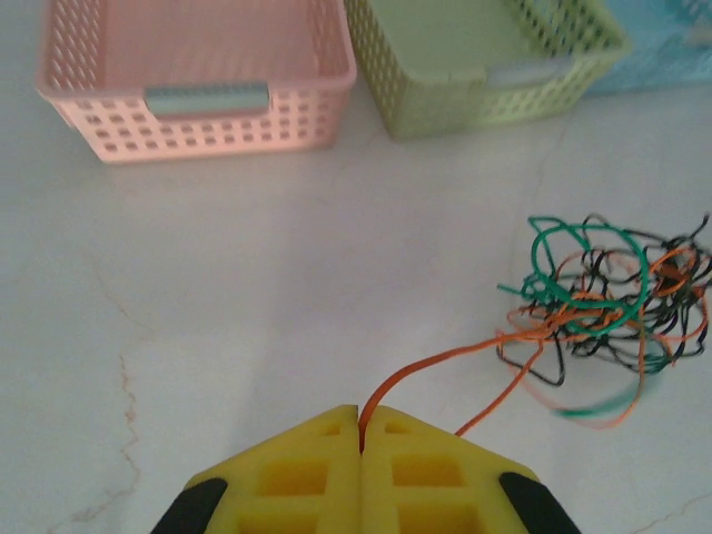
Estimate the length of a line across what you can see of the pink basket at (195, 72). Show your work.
Physical size ≈ 20.4 cm
Opposite edges: (37, 81), (354, 81)
Apparent size = 354 − 37 = 317 px
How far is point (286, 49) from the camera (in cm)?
41.6
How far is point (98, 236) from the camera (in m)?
0.32
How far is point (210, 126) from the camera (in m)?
0.32
